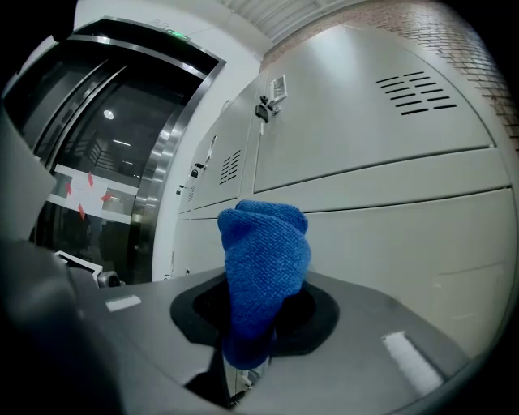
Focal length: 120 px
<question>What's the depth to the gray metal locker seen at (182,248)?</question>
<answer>approximately 39.7 cm</answer>
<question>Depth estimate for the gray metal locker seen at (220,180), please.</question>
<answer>approximately 25.6 cm</answer>
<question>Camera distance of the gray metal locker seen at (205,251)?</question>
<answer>approximately 23.5 cm</answer>
